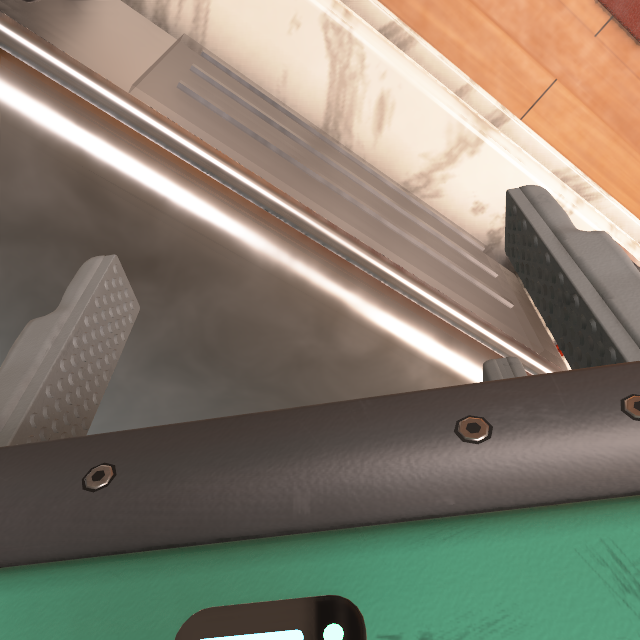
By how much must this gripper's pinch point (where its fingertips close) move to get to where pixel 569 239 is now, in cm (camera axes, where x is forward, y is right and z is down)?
(-3.8, 5.8, 0.2)

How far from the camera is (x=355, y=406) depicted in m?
0.078

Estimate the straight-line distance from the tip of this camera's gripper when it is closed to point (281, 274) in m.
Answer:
0.192

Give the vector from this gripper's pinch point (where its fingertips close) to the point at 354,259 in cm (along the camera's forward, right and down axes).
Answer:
(17.8, 2.4, -1.7)

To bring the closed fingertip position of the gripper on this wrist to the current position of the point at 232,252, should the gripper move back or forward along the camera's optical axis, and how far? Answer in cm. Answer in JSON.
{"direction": "forward", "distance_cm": 17.9}

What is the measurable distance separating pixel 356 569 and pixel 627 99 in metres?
1.693

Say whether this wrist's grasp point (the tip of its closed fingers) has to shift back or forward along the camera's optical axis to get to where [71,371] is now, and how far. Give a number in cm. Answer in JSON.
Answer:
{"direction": "back", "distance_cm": 3.4}

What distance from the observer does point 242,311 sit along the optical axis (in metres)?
0.369

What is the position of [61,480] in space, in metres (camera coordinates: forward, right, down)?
(0.077, -0.036, 0.022)

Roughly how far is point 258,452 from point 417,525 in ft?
0.076

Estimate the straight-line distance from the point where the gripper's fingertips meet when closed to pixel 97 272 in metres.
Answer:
0.060

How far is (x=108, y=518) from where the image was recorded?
0.231 ft

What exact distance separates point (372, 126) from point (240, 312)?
284mm

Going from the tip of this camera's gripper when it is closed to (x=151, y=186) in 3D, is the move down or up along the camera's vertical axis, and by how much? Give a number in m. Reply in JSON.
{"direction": "up", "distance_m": 0.056}

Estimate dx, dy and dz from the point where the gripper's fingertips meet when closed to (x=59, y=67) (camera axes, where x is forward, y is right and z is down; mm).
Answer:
(112, -125, -104)

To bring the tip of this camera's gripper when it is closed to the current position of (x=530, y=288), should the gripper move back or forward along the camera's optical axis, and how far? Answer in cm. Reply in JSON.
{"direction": "back", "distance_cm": 2.3}

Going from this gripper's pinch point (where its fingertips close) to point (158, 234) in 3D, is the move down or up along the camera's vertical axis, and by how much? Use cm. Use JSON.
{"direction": "up", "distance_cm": 3.1}

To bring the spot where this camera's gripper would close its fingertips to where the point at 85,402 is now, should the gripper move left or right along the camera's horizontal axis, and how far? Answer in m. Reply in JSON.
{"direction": "left", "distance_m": 0.053}

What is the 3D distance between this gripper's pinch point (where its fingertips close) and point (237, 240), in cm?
18.5

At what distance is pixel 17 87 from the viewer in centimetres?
29.2
